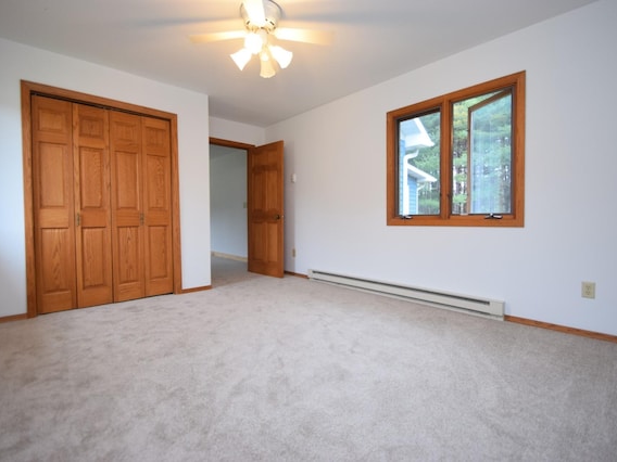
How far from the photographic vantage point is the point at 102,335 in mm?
2357

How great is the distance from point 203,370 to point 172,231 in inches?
90.9

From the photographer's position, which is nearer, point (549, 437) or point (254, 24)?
point (549, 437)

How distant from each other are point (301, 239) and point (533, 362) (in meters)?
3.36

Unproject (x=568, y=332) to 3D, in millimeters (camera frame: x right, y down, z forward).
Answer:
(2058, 803, 2332)

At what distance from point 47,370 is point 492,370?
8.77 feet

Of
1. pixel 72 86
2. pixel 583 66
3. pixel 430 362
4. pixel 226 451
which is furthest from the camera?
pixel 72 86

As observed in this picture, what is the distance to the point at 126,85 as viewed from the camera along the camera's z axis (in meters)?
3.34

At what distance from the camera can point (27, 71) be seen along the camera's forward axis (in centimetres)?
280

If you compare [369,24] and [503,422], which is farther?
[369,24]

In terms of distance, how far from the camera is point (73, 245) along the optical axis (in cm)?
306

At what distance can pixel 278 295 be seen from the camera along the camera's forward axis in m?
3.60

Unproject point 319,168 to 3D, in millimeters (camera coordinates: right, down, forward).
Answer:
(172, -929, 4428)

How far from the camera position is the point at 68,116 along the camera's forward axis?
3.04 meters

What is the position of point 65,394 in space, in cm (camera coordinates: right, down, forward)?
(-126, 85, 156)

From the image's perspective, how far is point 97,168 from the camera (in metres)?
3.19

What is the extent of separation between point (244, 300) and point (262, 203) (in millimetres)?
2031

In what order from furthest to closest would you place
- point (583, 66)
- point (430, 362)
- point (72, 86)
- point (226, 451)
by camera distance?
point (72, 86) → point (583, 66) → point (430, 362) → point (226, 451)

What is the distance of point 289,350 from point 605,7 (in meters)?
3.39

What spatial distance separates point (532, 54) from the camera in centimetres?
248

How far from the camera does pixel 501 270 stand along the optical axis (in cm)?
269

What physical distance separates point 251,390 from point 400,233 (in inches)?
97.0
